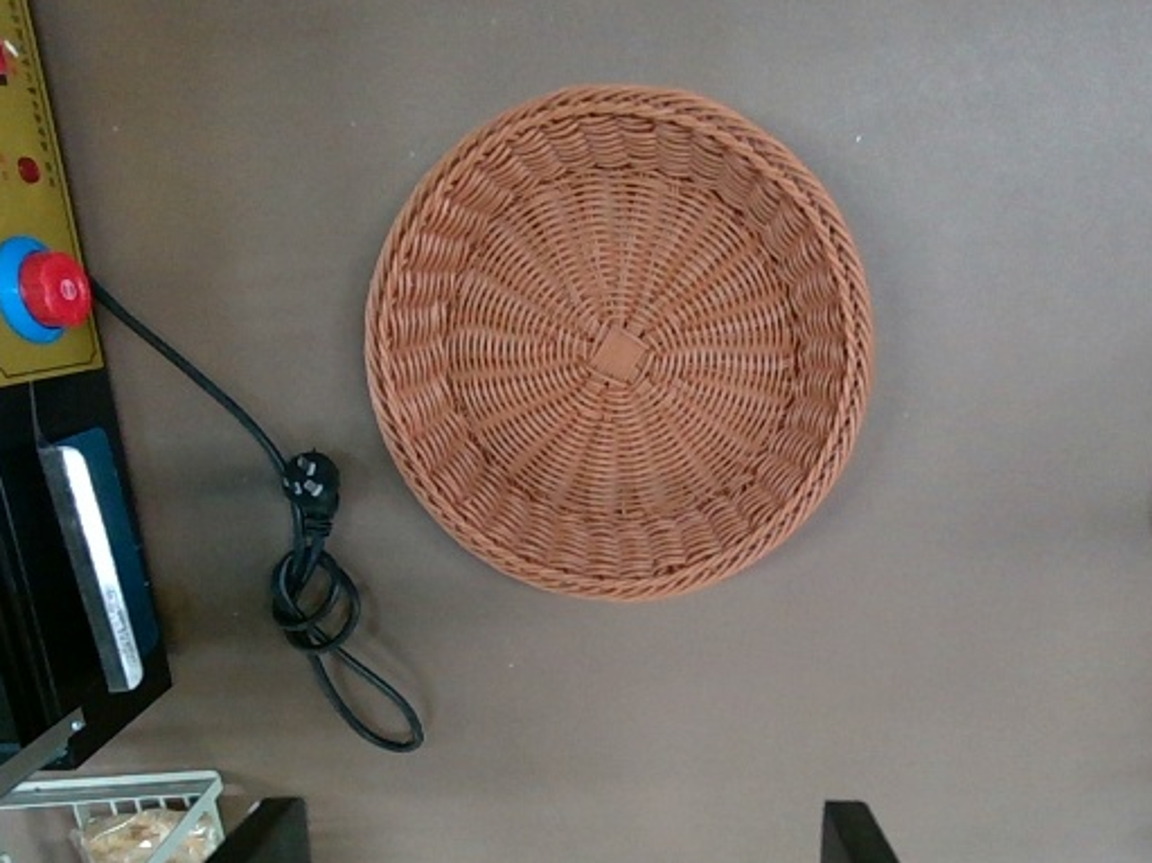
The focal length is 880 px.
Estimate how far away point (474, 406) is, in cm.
55.7
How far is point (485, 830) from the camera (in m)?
0.669
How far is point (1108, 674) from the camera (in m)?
0.613
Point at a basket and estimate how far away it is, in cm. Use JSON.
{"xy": [618, 309], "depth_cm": 53.3}
